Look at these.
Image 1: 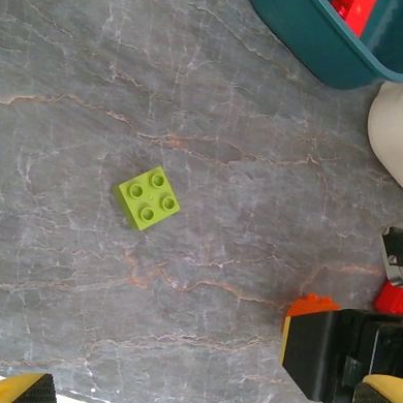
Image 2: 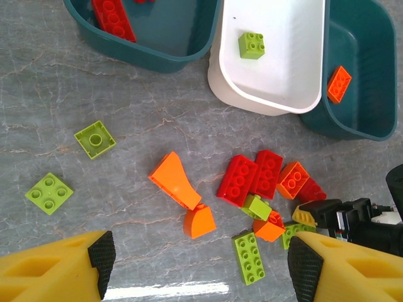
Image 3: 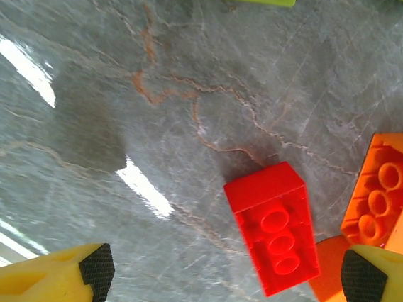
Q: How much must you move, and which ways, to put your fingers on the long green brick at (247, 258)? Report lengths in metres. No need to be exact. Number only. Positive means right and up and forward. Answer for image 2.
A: (0.06, -0.20, 0.17)
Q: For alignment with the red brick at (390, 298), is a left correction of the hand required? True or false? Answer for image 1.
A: false
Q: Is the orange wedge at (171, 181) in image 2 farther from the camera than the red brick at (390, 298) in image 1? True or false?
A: false
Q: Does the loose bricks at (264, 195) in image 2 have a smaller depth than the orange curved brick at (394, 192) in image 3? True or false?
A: false
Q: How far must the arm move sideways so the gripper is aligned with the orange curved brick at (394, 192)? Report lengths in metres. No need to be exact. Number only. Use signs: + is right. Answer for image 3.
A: 0.08
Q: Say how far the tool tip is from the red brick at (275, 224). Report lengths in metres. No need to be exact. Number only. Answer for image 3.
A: 0.04
